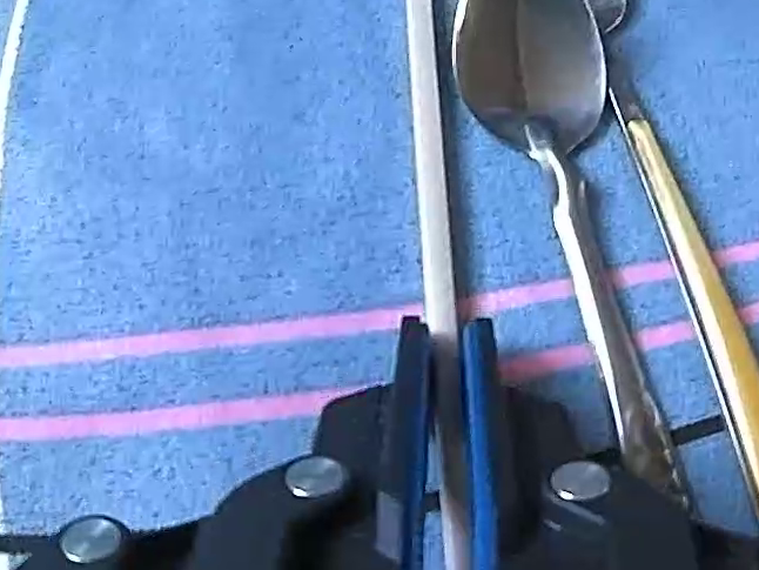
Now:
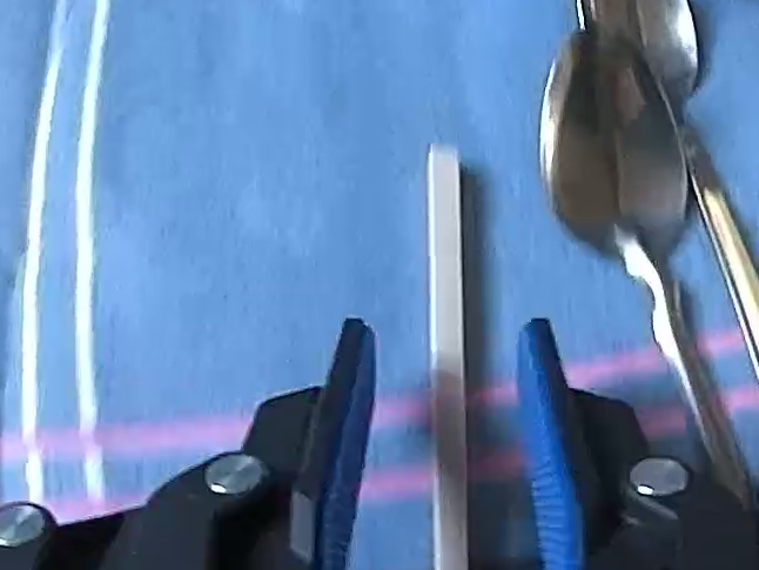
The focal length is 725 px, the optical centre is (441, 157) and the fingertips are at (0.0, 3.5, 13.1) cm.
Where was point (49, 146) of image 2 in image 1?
out of view
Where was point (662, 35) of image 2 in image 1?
out of view
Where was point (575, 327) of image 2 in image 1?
[484, 252]
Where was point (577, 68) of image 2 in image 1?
out of view
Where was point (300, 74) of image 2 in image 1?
[219, 10]
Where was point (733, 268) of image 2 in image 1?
[661, 199]
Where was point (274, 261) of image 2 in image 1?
[178, 179]
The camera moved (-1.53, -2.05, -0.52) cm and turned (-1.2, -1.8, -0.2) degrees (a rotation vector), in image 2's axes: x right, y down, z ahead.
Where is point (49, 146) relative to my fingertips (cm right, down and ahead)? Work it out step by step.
Same point in image 1: out of view, so can't triangulate
Depth by eye ≈ 16.1 cm
Right of the camera ≈ -9.7 cm
Down from the camera ≈ -0.3 cm
From the fingertips = (right, down, depth) − fingertips = (-9.7, -0.3, 16.1) − (0.0, 3.5, 13.1) = (-9.7, -3.8, 3.0) cm
Is that point where the fingertips would close? no
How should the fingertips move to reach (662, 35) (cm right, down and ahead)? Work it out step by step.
Same point in image 1: out of view, so can't triangulate
Depth by eye ≈ 19.1 cm
Right of the camera ≈ 6.1 cm
Down from the camera ≈ -3.3 cm
From the fingertips = (right, down, depth) − fingertips = (6.1, -3.3, 19.1) − (0.0, 3.5, 13.1) = (6.1, -6.8, 6.0) cm
Is that point where the fingertips would close? no
